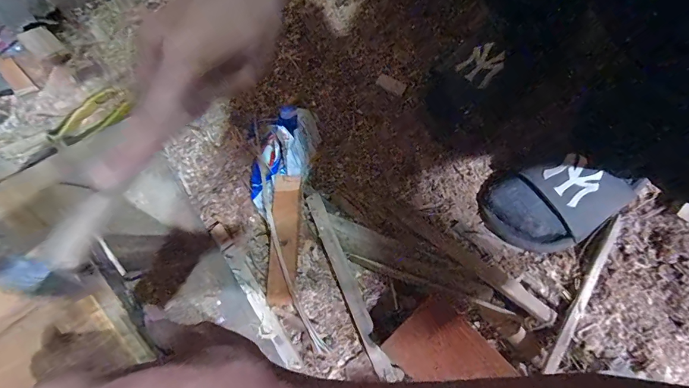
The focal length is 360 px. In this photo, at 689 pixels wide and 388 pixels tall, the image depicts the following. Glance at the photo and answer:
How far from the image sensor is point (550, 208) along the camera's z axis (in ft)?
1.385

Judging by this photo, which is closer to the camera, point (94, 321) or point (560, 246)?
point (94, 321)

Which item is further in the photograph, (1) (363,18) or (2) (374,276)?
(1) (363,18)

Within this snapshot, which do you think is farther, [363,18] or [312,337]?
[363,18]

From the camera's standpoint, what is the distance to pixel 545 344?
1.323 ft

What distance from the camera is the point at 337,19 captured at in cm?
53.9

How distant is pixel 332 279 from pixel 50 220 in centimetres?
35.6

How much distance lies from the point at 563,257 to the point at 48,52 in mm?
742

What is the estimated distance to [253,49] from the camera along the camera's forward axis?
0.238 meters

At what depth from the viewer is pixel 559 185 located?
414 millimetres

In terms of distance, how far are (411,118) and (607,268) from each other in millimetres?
300

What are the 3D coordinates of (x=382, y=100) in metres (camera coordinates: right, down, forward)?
(0.053, -0.128, 0.488)

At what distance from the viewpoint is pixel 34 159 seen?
0.481 m

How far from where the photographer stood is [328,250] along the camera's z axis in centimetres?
43.3

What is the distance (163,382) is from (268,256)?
9.55 inches

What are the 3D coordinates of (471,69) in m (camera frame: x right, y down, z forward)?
(0.166, -0.163, 0.461)

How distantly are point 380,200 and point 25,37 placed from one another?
54.3cm

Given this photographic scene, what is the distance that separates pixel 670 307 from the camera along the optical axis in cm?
41.5

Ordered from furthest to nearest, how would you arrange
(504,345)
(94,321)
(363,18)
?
(363,18), (504,345), (94,321)

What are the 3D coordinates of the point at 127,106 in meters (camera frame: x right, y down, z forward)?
(-0.291, -0.117, 0.484)

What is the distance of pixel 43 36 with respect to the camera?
518 mm

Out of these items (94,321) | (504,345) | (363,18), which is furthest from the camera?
(363,18)

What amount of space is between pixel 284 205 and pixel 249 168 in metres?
0.081
